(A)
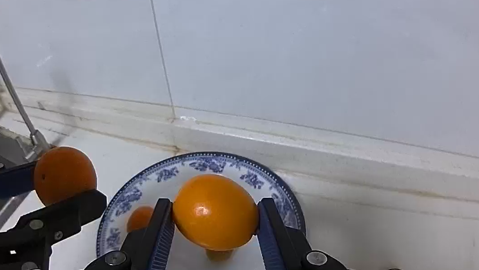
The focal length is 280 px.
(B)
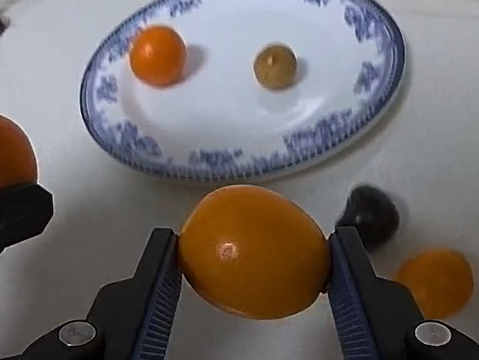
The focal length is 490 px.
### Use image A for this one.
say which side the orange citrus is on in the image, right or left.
left

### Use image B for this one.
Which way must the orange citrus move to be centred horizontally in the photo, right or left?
left

